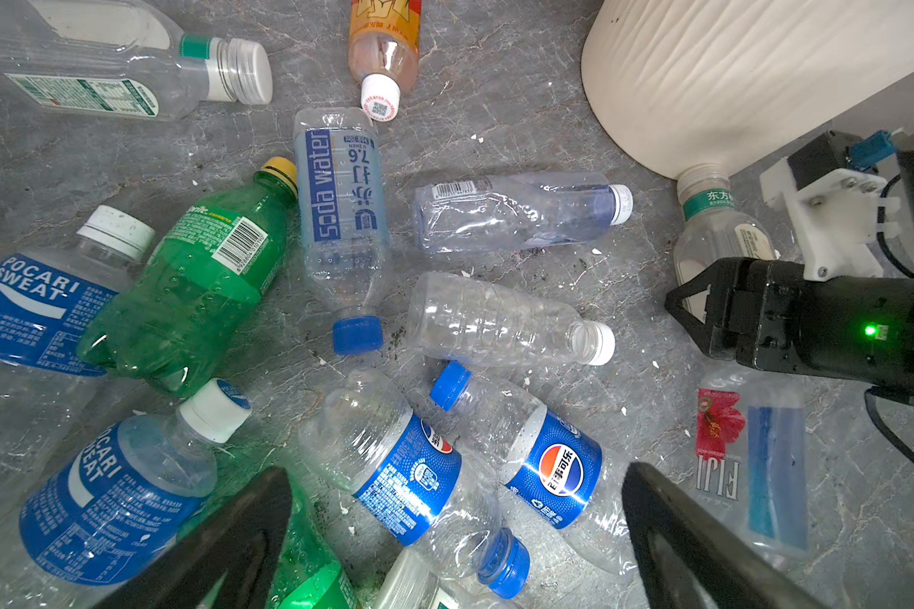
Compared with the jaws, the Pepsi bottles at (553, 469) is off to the right.
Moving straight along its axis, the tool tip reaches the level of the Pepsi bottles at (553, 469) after 77mm.
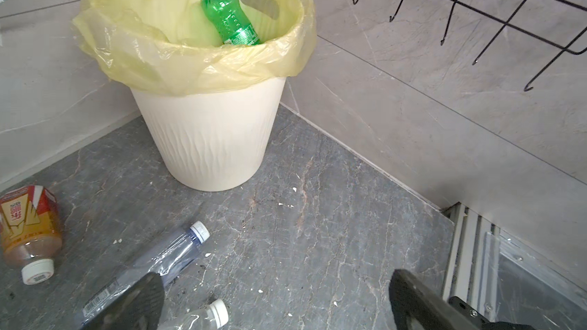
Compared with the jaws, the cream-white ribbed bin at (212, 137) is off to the left.
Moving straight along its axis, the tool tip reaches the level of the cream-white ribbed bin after 248mm.
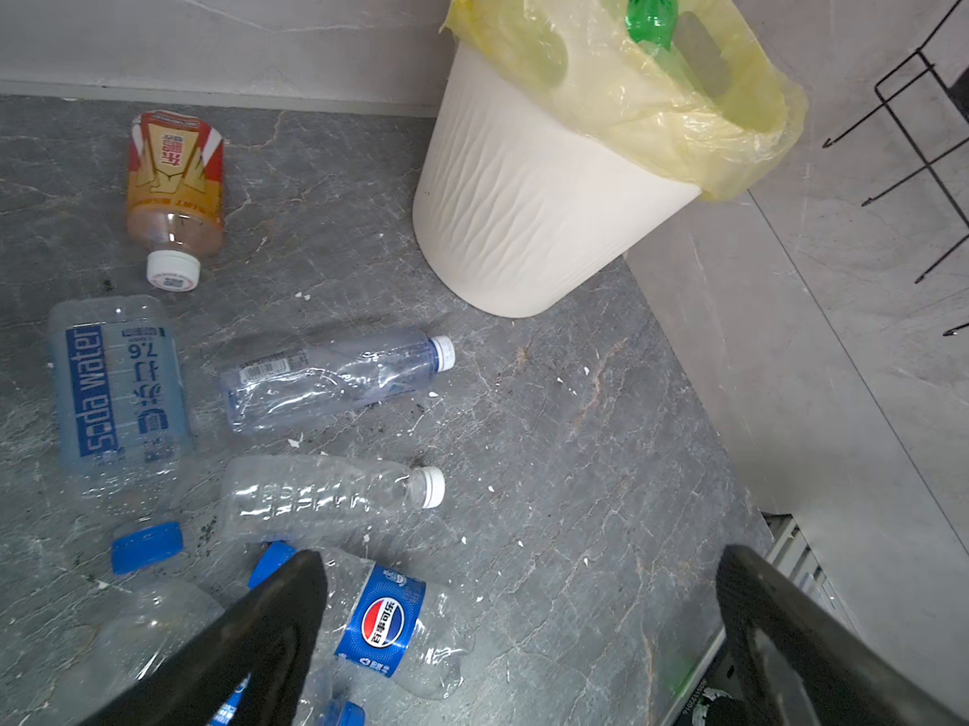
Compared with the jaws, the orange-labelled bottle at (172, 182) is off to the left.
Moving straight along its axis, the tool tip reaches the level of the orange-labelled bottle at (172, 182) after 267mm.
